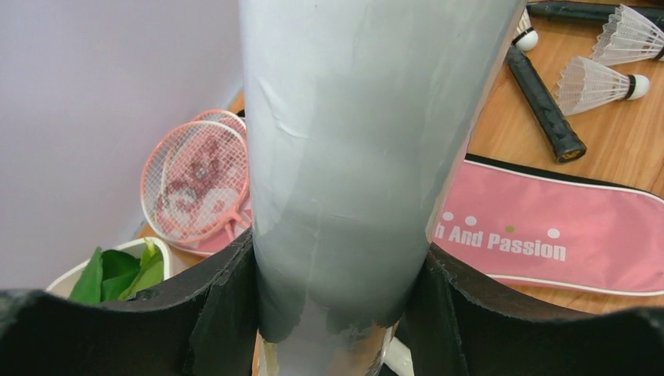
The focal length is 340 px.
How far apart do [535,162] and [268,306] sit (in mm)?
373

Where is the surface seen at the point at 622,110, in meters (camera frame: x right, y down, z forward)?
(0.313, -0.089, 0.367)

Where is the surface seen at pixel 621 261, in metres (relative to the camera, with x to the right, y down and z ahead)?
(0.250, 0.062, 0.295)

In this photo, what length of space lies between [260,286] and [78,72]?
560mm

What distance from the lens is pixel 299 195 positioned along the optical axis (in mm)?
77

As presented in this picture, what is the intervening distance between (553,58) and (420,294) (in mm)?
456

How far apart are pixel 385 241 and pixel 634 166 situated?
15.30 inches

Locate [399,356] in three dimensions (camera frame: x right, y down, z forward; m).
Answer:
(0.058, 0.157, 0.321)

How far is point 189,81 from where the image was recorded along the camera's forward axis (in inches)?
24.19

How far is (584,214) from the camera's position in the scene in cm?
32.4

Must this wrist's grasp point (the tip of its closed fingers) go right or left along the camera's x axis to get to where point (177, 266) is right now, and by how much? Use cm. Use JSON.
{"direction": "left", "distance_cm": 4.6}

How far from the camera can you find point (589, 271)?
30.0 centimetres

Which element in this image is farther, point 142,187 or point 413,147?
point 142,187

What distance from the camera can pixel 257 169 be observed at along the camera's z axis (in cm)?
8.3

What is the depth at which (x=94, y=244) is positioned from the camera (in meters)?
0.591

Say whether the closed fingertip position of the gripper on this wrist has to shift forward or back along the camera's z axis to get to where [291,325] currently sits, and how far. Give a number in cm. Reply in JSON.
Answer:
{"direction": "back", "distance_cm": 4.2}

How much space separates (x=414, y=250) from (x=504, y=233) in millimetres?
295

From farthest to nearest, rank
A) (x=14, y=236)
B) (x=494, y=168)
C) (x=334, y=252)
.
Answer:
(x=14, y=236) > (x=494, y=168) > (x=334, y=252)

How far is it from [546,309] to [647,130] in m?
0.404

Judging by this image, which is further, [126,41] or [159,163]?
[159,163]

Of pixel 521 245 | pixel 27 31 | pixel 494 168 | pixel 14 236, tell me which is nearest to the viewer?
pixel 521 245

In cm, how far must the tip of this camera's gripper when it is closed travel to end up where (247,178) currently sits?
37.9

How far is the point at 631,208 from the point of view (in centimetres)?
30.9

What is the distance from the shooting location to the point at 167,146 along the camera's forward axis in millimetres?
611

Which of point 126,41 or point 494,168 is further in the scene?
point 126,41

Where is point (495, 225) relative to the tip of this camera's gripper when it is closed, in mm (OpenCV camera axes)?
(165, 18, 203)

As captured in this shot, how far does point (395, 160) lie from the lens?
7.0 centimetres
